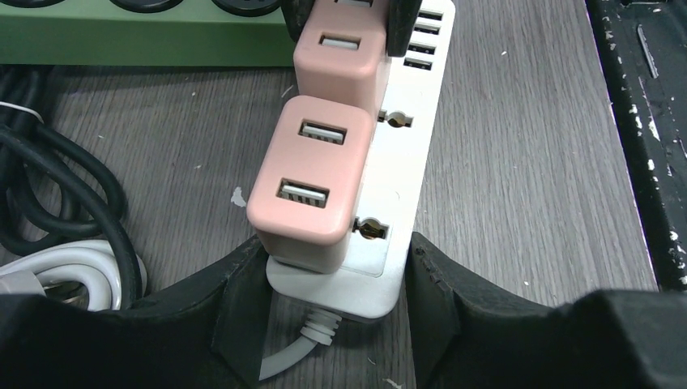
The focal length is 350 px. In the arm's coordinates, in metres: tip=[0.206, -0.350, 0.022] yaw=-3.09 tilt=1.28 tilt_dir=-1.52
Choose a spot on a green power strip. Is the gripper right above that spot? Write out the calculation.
Green power strip: pixel (77, 32)
Where the gripper would land: (337, 238)
Gap right in the image ≈ -0.113 m
Gap up in the image ≈ 0.084 m
Image right, in the arm's axes = (cos(yaw), sin(yaw)) = (cos(-3.09), sin(-3.09)) = (-0.999, -0.052)
Image up, in the arm's axes = (-sin(yaw), cos(yaw)) = (0.052, -0.999)
Move = gap right × image right + gap up × image up = -0.113 × (-0.999, -0.052) + 0.084 × (0.052, -0.999) = (0.117, -0.078) m
Goal = tip + move = (0.206, -0.350) + (0.117, -0.078) = (0.323, -0.428) m
Length of the move = √(0.117² + (-0.078)²) = 0.141 m
Lined up (within 0.02 m)? 0.141 ≥ 0.02, so no
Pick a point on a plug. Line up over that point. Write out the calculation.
Plug: pixel (306, 188)
Where the gripper would land: (337, 238)
Gap right in the image ≈ -0.004 m
Gap up in the image ≈ -0.007 m (measured in the arm's xy plane; from this camera angle, the point appears above the landing spot)
Image right, in the arm's axes = (cos(yaw), sin(yaw)) = (cos(-3.09), sin(-3.09)) = (-0.999, -0.052)
Image up, in the arm's axes = (-sin(yaw), cos(yaw)) = (0.052, -0.999)
Move = gap right × image right + gap up × image up = -0.004 × (-0.999, -0.052) + (-0.007) × (0.052, -0.999) = (0.004, 0.007) m
Goal = tip + move = (0.206, -0.350) + (0.004, 0.007) = (0.210, -0.343) m
Length of the move = √(0.004² + 0.007²) = 0.008 m
Already lined up (within 0.02 m)? 0.008 < 0.02, so yes
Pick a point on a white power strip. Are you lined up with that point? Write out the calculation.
White power strip: pixel (356, 292)
Where the gripper would land: (337, 238)
Gap right in the image ≈ 0.008 m
Gap up in the image ≈ -0.025 m
Image right, in the arm's axes = (cos(yaw), sin(yaw)) = (cos(-3.09), sin(-3.09)) = (-0.999, -0.052)
Image up, in the arm's axes = (-sin(yaw), cos(yaw)) = (0.052, -0.999)
Move = gap right × image right + gap up × image up = 0.008 × (-0.999, -0.052) + (-0.025) × (0.052, -0.999) = (-0.009, 0.025) m
Goal = tip + move = (0.206, -0.350) + (-0.009, 0.025) = (0.197, -0.325) m
Length of the move = √((-0.009)² + 0.025²) = 0.027 m
Lined up (within 0.02 m)? 0.027 ≥ 0.02, so no
